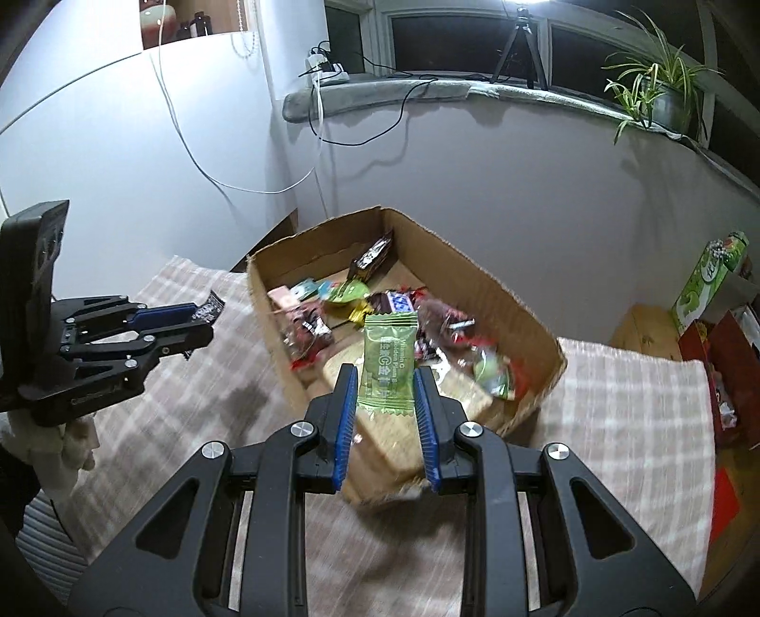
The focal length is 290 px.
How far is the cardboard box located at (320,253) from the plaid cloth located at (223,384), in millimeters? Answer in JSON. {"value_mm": 177}
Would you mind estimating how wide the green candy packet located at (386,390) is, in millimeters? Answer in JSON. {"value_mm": 22}
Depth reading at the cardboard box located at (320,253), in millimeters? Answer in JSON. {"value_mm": 323}
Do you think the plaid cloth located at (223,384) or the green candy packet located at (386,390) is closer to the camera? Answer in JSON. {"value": "green candy packet"}
